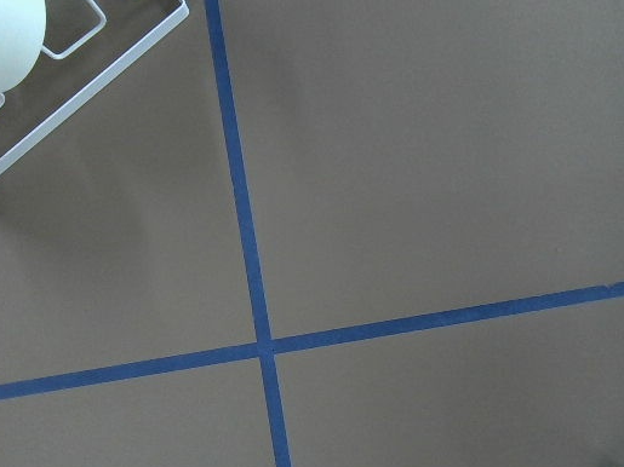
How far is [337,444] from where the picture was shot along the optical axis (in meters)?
0.369

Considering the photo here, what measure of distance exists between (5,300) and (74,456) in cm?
11.5

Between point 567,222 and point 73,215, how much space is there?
33.7 centimetres

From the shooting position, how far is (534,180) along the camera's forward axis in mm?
386

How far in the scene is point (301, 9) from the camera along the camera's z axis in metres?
0.400

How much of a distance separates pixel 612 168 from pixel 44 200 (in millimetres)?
389

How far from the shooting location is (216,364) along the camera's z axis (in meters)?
0.375

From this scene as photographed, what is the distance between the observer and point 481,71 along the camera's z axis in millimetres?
394

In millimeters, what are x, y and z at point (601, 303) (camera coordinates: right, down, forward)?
(195, 47, 377)

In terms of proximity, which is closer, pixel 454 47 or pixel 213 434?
pixel 213 434

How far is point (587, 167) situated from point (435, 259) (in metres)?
0.122

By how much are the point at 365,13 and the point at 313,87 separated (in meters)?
0.064

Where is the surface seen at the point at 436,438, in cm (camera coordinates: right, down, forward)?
(8.3, 13.6, 36.9)

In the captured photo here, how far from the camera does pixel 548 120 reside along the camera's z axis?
390mm

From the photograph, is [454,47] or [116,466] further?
[454,47]

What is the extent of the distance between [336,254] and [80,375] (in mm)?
190

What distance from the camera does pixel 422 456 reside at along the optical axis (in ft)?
1.207

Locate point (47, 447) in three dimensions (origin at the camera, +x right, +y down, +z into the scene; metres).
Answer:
(-0.176, 0.142, 0.371)

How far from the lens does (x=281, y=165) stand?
388mm

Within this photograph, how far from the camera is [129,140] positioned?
391mm
